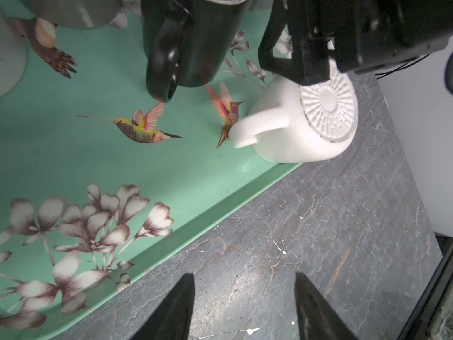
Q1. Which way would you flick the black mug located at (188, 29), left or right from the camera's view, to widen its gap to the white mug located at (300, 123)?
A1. left

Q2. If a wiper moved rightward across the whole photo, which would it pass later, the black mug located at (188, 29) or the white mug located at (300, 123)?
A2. the white mug

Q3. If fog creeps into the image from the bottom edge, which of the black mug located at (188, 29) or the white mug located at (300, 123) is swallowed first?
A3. the white mug

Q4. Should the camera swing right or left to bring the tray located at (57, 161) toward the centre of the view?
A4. left

